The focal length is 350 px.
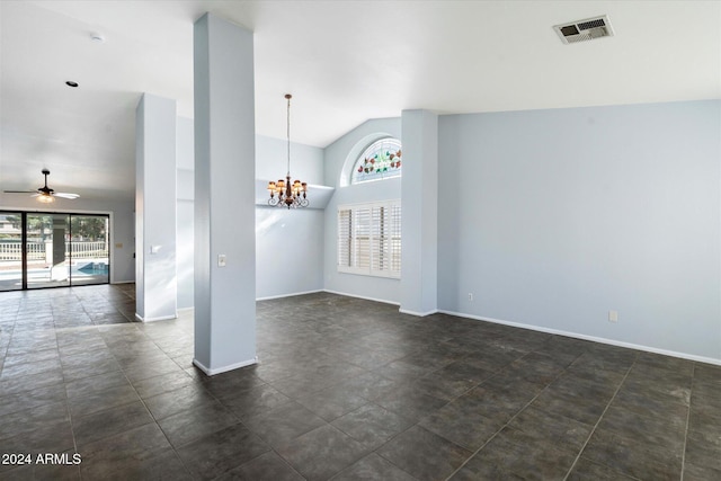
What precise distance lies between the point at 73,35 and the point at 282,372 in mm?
4243

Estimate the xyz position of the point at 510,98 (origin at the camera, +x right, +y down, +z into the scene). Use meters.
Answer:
(2.09, -1.97, 4.81)

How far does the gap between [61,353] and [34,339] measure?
98 centimetres

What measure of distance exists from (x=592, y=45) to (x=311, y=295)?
21.3 feet

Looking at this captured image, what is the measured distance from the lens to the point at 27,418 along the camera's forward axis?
259cm

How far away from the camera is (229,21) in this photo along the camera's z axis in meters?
3.50

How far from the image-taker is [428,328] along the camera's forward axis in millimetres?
5152

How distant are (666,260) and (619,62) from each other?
2349 millimetres

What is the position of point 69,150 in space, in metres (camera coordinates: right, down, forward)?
(-5.68, -1.76, 6.75)

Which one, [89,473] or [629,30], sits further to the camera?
[629,30]

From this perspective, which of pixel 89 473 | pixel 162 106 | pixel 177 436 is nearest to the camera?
pixel 89 473

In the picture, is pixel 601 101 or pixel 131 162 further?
pixel 131 162

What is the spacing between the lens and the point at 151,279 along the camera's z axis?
220 inches

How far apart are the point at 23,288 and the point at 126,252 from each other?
257 centimetres

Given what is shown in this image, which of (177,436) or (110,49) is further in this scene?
(110,49)

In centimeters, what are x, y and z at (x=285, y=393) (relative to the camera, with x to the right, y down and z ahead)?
(-66, 134, 302)

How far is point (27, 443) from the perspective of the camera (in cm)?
228

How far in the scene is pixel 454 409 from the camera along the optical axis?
9.07 feet

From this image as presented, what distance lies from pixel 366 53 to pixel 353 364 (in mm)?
3540

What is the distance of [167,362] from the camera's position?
3777mm

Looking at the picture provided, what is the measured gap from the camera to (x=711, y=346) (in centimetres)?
387

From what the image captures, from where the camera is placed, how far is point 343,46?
3906 mm

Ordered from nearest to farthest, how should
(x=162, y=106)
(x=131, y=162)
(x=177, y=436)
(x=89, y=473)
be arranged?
1. (x=89, y=473)
2. (x=177, y=436)
3. (x=162, y=106)
4. (x=131, y=162)
